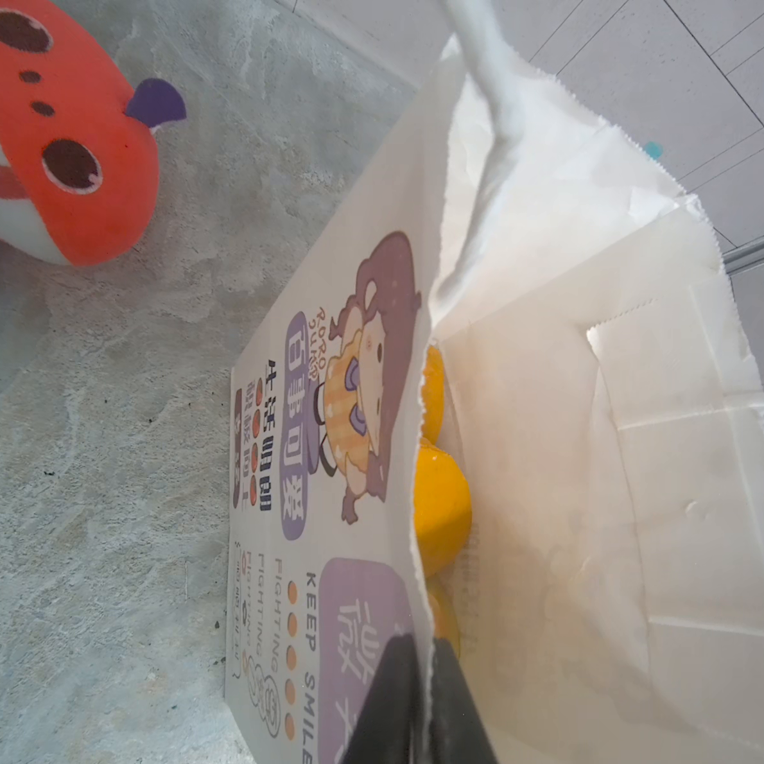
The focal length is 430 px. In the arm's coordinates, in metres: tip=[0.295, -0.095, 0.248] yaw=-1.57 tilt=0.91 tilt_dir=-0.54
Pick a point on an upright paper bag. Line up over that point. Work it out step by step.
Upright paper bag: pixel (586, 434)
Going straight down, the gripper lands at: (329, 613)
Gap right in the image ~ 0.136 m
Gap up in the image ~ 0.066 m
Image right, in the arm's axes = (cos(yaw), sin(yaw)) = (cos(-1.57), sin(-1.57)) = (0.001, -1.000)
Image up, in the arm's axes = (-sin(yaw), cos(yaw)) = (1.000, 0.001)
Move = gap right * image right + gap up * image up = 0.136 * (0.001, -1.000) + 0.066 * (1.000, 0.001) = (0.066, -0.136) m
Target = tip + move = (0.295, -0.095) + (0.066, -0.136) = (0.361, -0.231) m
Distance to move = sqrt(0.066**2 + (-0.136)**2) = 0.151 m
Lined up before moving (within 0.02 m)? 0.151 >= 0.02, so no
